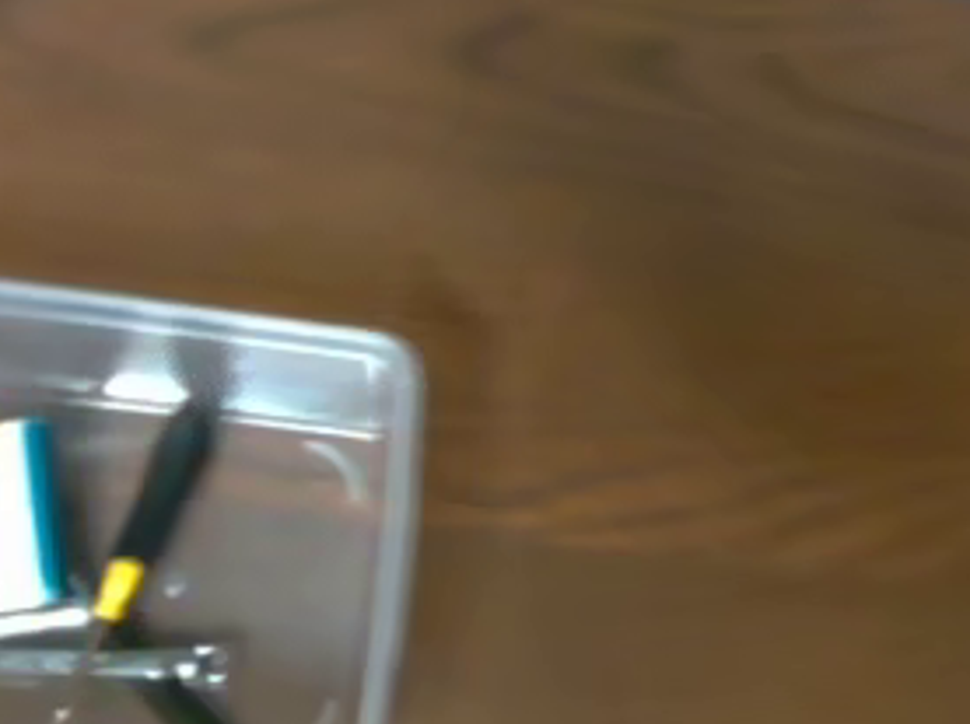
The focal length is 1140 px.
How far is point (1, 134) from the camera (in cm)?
54.5
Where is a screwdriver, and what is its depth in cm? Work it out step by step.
Position in the image: (183, 442)
Edges: (70, 673), (203, 407)
Size in the image = √((203 - 70)² + (673 - 407)²) = 297 px
Actual size ≈ 12.9 cm
Depth = focal length · actual size / size in the image = 1140 · 12.9 / 297 = 49.5 cm
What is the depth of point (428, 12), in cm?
59.9
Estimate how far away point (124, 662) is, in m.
0.484
